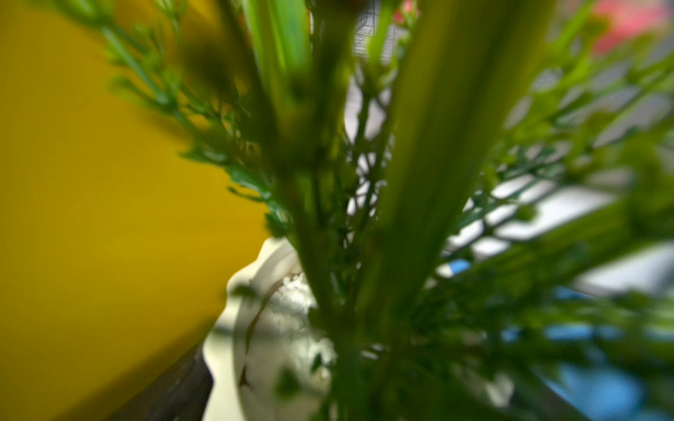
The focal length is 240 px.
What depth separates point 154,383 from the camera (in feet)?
0.215

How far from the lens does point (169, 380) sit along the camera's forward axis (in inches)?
2.63

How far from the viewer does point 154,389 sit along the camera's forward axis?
63mm

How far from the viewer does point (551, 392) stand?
61 millimetres

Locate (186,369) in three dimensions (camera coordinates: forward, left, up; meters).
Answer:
(0.072, 0.047, -0.046)

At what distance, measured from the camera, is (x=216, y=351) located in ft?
0.275

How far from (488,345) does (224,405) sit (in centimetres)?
8.9

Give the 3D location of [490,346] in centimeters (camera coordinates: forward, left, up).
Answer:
(8.2, -5.2, -4.5)

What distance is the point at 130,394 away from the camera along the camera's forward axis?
0.332 feet

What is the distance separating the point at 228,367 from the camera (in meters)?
0.082

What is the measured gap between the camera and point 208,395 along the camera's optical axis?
79 mm

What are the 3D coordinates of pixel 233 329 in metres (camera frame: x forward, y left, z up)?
(0.090, 0.041, -0.044)

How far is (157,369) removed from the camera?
0.111m
